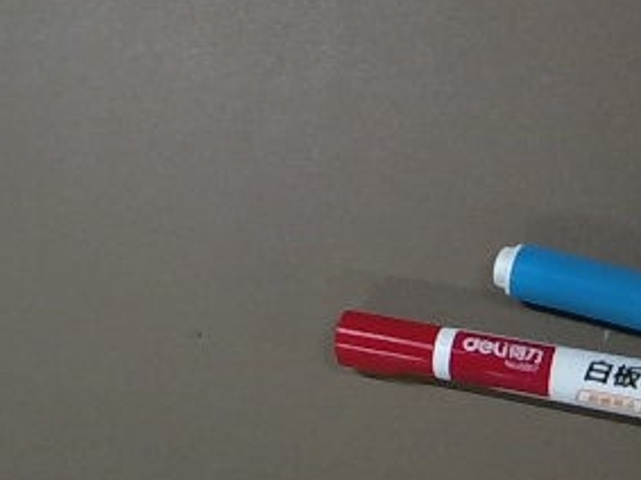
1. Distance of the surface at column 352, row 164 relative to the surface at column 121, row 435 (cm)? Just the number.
12.1
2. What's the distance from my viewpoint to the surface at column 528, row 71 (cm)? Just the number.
31.4
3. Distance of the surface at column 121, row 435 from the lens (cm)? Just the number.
35.3
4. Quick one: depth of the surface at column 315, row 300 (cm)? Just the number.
33.2
